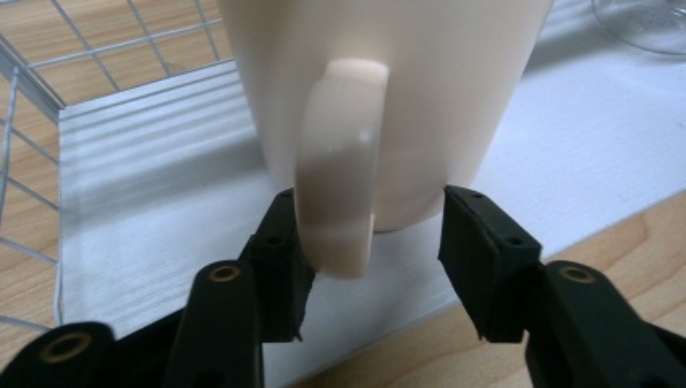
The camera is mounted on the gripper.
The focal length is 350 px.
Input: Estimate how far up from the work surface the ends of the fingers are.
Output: 0.032 metres
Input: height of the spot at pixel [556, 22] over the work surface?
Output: 0.017 metres
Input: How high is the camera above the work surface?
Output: 0.134 metres
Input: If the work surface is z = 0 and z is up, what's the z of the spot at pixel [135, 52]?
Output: 0.000 metres
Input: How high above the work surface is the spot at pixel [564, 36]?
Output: 0.017 metres
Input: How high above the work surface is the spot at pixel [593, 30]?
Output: 0.017 metres
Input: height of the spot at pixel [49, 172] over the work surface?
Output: 0.000 metres
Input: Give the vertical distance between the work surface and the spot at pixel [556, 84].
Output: 0.016 metres
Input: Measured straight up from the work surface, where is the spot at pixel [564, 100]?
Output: 0.016 metres
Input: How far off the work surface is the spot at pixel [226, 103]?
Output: 0.016 metres
